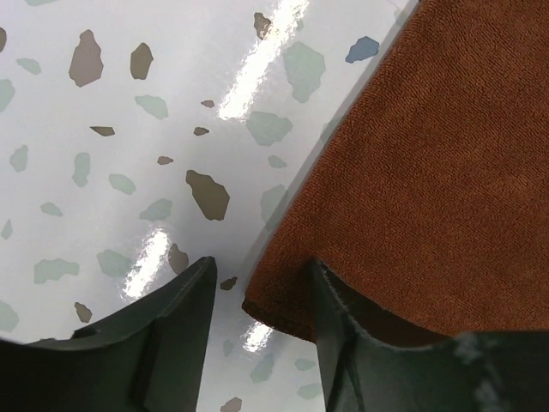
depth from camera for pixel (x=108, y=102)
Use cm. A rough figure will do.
13 centimeters

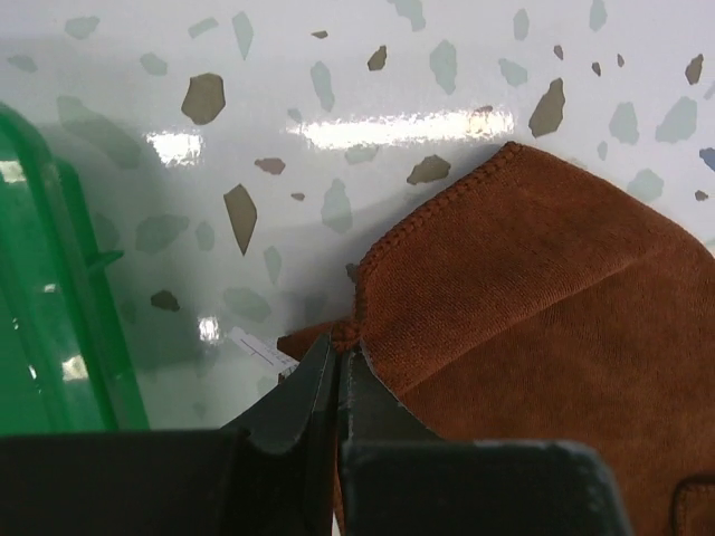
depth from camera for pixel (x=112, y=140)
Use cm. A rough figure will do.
16 centimeters

